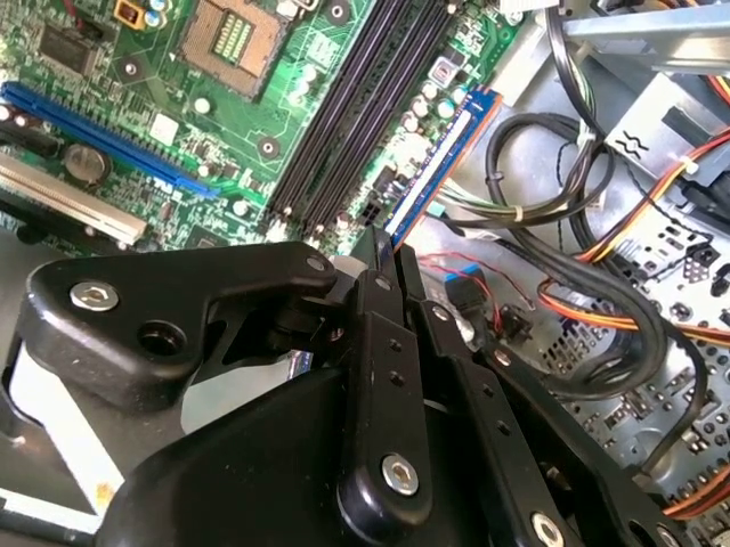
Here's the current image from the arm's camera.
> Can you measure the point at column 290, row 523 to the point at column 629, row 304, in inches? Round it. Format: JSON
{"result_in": 8}
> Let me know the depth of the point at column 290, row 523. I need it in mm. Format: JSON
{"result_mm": 57}
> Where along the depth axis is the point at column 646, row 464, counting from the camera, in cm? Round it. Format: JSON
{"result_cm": 19}
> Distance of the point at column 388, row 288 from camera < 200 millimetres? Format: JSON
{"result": true}
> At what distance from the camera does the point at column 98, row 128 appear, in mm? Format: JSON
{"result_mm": 232}
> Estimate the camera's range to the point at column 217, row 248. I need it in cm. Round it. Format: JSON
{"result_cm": 10}
